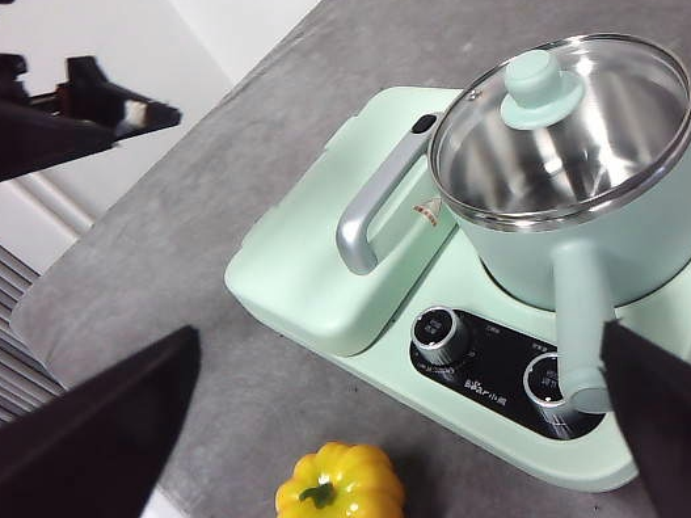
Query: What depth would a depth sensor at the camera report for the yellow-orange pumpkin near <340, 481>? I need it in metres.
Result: 0.361
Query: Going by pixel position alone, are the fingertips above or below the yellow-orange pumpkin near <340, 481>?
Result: above
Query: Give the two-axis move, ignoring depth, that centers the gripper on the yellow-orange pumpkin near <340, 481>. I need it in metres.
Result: 0.037 left, then 0.218 down
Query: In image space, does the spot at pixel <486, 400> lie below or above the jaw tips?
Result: below
